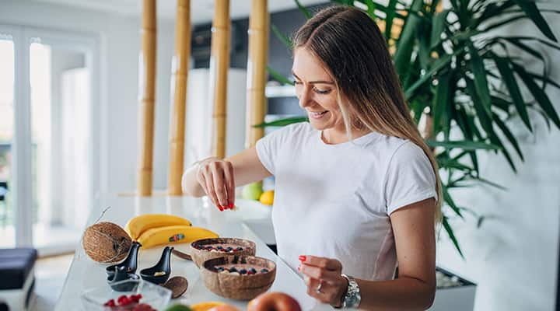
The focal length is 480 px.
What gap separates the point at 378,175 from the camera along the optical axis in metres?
1.22

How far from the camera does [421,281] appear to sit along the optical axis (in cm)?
108

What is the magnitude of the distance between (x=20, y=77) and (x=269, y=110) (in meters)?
2.69

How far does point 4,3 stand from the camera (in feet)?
15.9

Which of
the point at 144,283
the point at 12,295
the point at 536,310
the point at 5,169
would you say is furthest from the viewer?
the point at 5,169

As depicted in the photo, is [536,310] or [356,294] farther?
[536,310]

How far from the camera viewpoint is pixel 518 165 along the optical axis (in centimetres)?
219

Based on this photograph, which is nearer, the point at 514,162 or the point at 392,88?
the point at 392,88

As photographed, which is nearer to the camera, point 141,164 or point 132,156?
point 141,164

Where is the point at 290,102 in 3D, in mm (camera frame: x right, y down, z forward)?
(119, -603, 5441)

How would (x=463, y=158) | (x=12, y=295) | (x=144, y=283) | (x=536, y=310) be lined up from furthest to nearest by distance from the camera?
(x=12, y=295)
(x=463, y=158)
(x=536, y=310)
(x=144, y=283)

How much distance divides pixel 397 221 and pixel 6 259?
3.58m

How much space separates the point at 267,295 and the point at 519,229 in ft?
5.91

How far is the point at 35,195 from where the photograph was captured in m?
5.28

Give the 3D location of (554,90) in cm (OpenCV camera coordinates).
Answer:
(117, -28, 205)

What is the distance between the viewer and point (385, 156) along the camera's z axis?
1.22 metres

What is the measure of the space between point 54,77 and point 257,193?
3650 millimetres

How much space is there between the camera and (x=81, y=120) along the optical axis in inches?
219

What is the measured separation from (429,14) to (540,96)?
56cm

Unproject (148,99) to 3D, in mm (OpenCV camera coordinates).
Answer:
(-693, -294, 2541)

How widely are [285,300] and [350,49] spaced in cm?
67

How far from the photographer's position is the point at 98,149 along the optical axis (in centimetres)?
559

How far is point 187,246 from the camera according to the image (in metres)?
1.42
